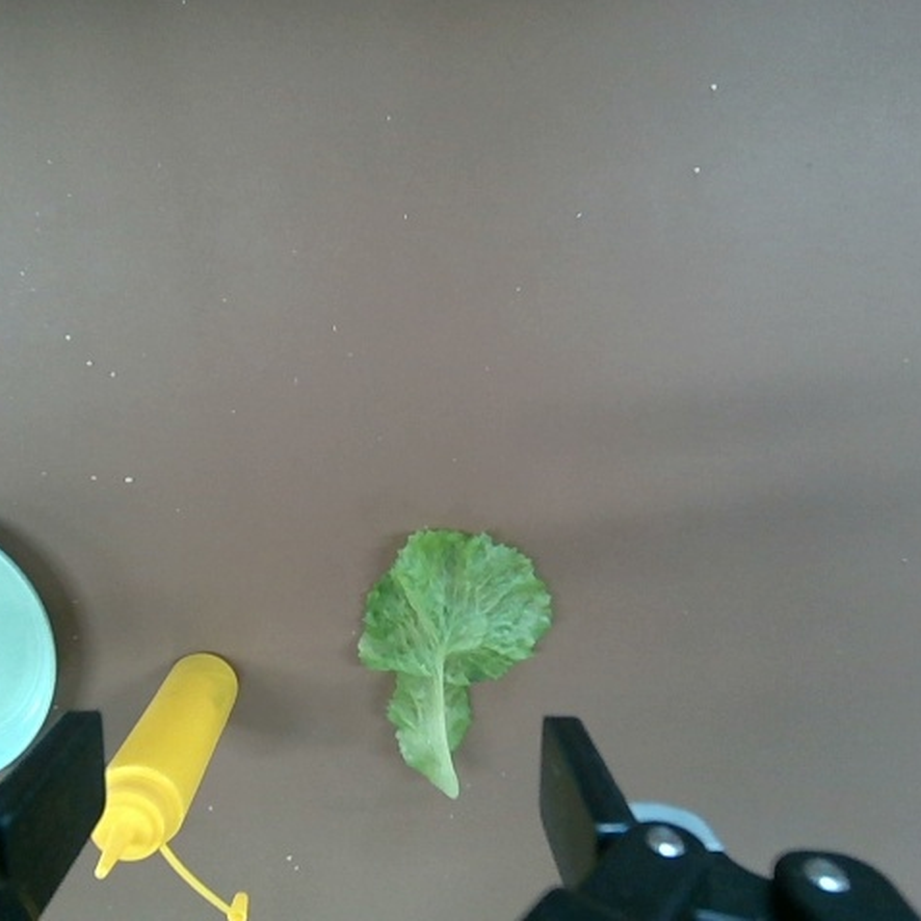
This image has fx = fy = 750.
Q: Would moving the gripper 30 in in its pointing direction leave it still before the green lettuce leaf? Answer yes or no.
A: No.
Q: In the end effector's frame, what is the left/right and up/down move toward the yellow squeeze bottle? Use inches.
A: 3.9 in left, then 4.6 in down.
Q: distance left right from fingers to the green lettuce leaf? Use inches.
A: 2.5 in right.
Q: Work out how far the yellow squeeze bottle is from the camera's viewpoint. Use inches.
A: About 14.3 in.
